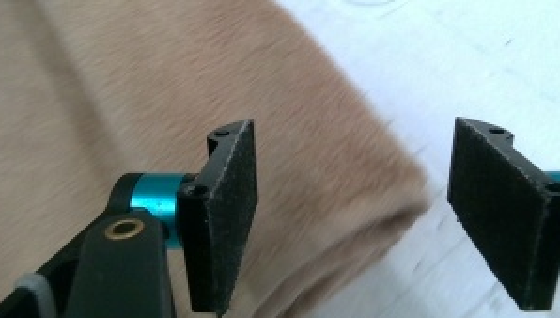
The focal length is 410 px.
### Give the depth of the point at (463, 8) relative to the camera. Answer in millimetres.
It's roughly 201 millimetres from the lens.

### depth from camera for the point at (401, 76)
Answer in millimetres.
192 millimetres, roughly.

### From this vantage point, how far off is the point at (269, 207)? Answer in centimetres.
Estimated at 12.1 centimetres.

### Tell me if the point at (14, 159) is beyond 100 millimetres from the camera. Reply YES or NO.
YES.

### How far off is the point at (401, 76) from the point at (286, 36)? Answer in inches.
approx 2.4 inches

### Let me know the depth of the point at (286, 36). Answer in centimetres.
16.8 centimetres, roughly.

